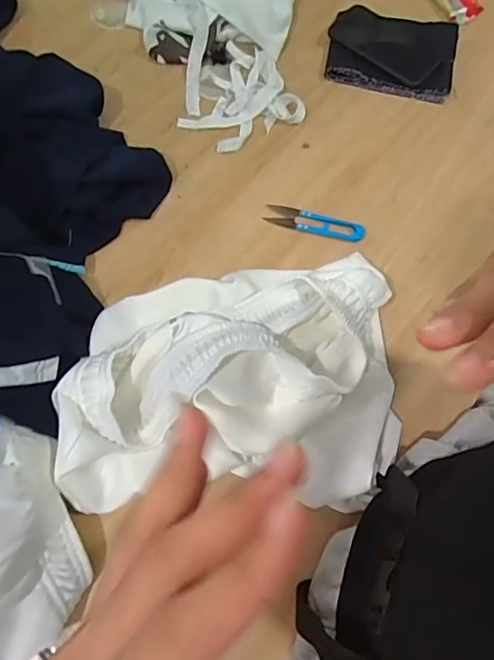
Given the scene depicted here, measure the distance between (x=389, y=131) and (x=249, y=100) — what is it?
0.634 feet

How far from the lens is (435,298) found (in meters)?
0.595

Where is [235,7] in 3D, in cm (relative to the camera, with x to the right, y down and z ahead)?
(-1.7, -44.5, 68.2)

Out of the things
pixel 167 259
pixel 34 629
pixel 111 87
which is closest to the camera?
pixel 34 629

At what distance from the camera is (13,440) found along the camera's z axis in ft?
1.338

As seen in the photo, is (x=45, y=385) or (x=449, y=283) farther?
(x=449, y=283)

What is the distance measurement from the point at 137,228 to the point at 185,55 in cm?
28.1

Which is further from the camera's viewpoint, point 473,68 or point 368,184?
point 473,68

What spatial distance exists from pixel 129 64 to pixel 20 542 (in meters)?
0.627

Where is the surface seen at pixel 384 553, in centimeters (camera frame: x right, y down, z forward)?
(10.4, 16.9, 39.1)

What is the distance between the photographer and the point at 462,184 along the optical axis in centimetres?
64.2

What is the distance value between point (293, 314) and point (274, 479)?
13.23 inches

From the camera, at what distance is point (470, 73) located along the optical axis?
70.8 cm

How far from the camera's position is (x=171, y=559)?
0.161 metres

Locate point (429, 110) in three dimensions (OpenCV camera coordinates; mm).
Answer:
(251, -302, 692)

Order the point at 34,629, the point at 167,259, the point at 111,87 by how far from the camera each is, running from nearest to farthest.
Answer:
the point at 34,629, the point at 167,259, the point at 111,87

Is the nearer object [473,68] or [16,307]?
[16,307]

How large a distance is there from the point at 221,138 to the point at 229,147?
2.5 centimetres

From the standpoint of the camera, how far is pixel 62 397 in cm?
45.0

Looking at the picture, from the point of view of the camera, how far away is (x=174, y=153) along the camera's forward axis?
0.645 metres

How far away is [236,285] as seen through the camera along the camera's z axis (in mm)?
512

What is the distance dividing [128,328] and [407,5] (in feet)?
2.167

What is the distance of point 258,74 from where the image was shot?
70.3cm
